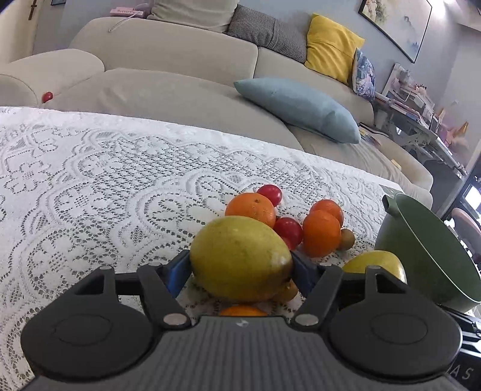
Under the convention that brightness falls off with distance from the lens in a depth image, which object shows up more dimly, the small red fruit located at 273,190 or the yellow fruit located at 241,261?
the small red fruit
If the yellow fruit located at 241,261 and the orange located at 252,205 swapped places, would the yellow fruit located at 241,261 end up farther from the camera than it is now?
yes
